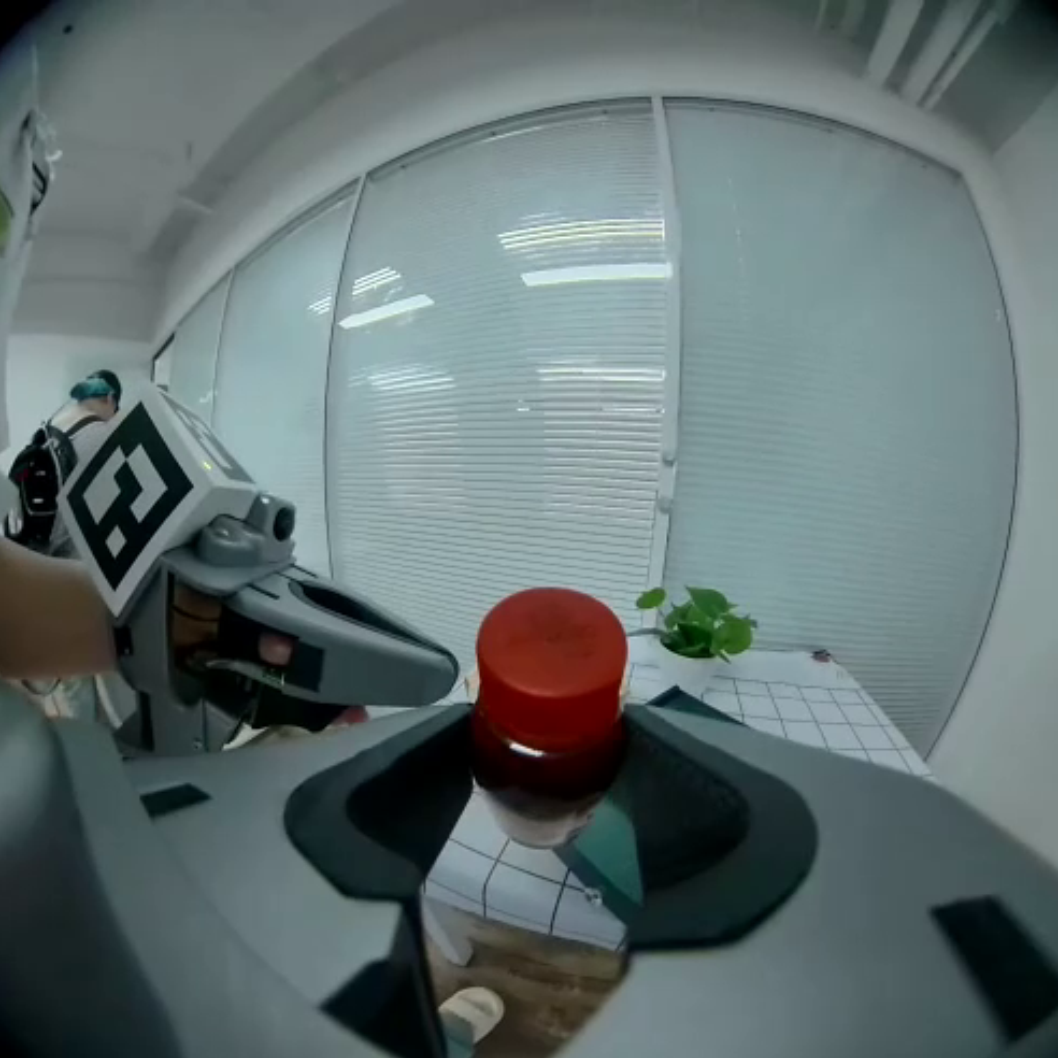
A grasp on the red cap requires a jaw opening of about 0.034m.
